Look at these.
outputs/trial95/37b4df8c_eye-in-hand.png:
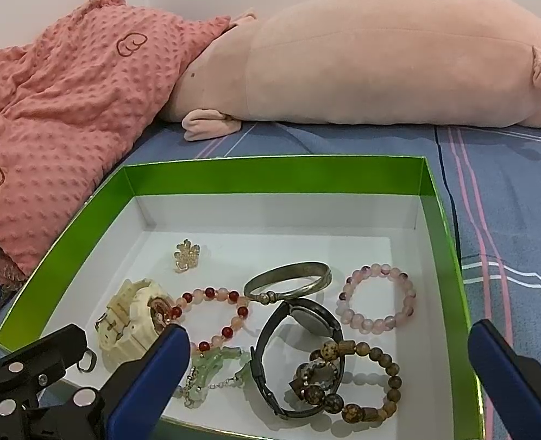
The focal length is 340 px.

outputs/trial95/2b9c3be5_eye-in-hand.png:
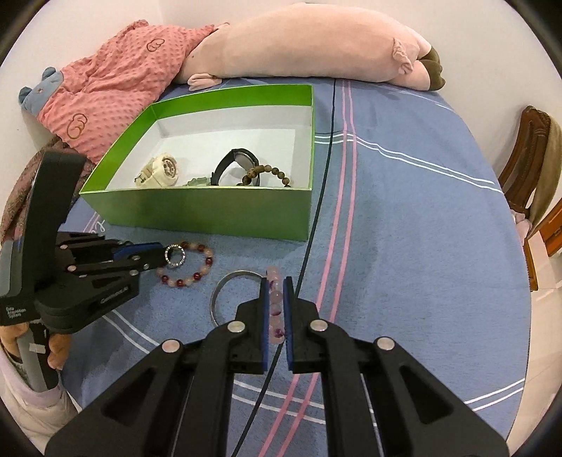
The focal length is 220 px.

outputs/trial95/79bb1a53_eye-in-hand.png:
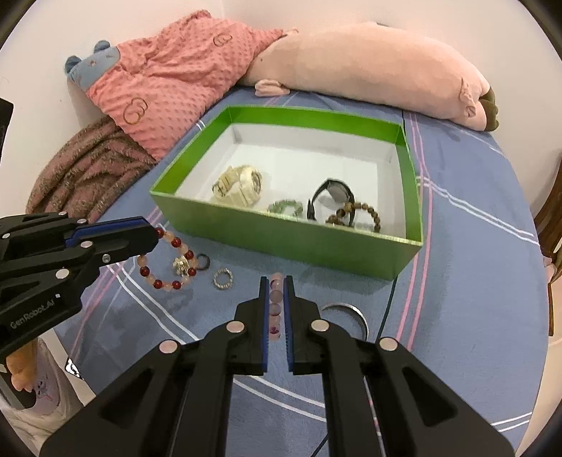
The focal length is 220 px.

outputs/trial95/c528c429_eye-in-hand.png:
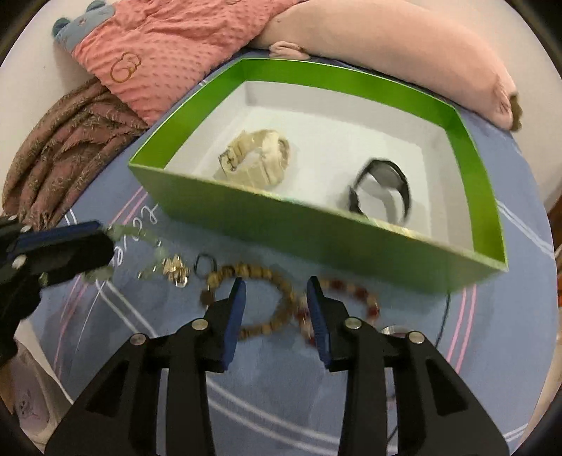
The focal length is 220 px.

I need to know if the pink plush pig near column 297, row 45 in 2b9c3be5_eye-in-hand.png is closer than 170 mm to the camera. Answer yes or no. no
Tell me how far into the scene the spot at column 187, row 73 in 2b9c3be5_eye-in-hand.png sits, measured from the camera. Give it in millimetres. 440 mm
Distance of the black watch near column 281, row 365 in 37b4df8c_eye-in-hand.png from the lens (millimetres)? 197 mm
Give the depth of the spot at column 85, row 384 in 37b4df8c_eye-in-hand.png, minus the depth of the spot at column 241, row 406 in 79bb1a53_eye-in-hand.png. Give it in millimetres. 52 mm
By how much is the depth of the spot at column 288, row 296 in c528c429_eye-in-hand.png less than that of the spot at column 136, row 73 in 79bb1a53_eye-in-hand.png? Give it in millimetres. 170 mm
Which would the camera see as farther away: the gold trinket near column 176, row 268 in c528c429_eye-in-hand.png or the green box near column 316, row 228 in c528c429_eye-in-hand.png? the gold trinket
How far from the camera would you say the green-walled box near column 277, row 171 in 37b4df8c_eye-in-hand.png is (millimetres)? 266 mm
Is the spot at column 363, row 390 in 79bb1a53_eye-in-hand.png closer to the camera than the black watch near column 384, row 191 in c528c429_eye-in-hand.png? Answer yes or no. yes
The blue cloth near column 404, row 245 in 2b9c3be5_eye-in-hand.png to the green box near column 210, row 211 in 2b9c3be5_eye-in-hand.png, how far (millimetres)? 189 mm
